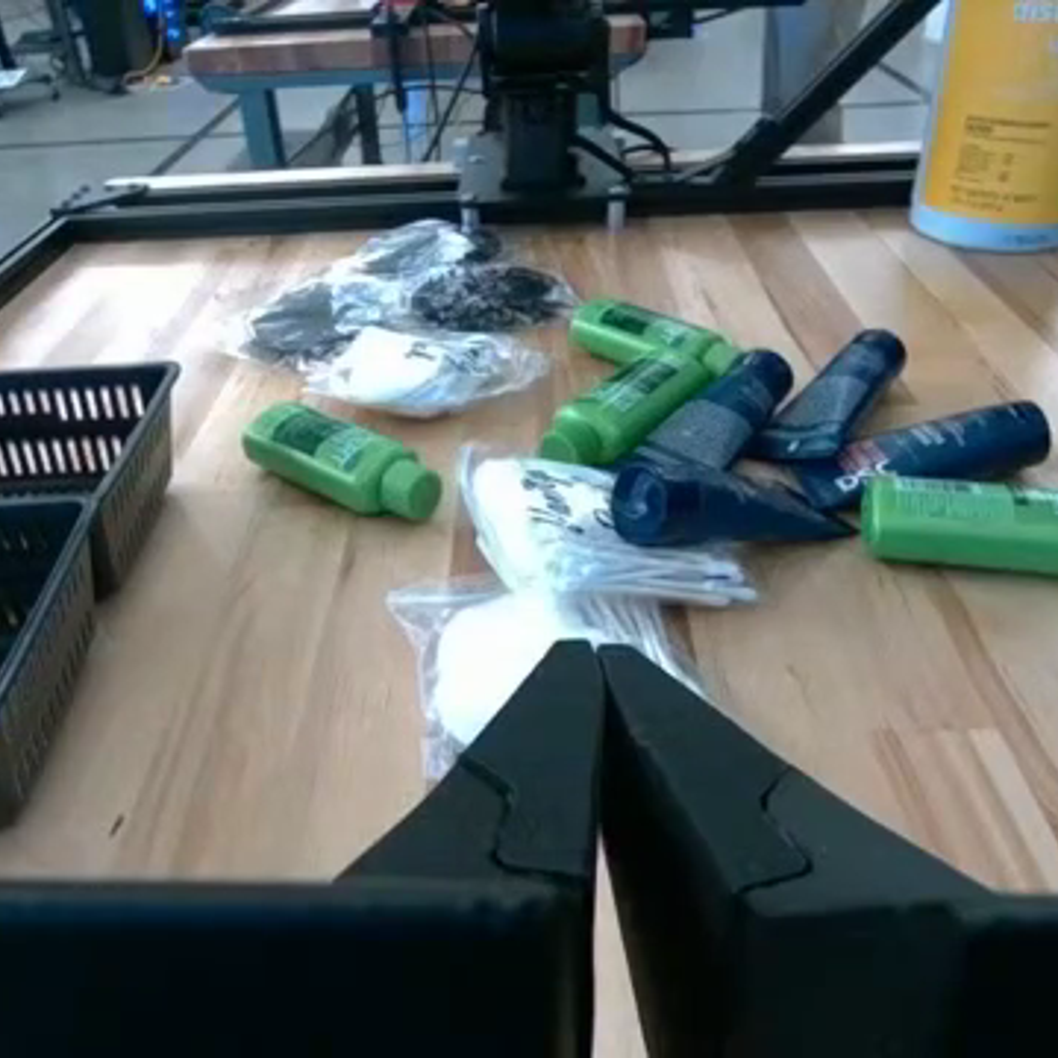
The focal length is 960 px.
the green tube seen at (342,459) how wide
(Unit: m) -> Approximately 0.035 meters.
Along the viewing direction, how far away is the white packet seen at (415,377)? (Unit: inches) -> Its depth is about 18.8 inches.
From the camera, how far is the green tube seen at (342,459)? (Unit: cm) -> It's roughly 41.0 centimeters from the lens.
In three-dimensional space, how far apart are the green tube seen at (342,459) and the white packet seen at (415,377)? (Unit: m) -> Estimated: 0.085 meters.
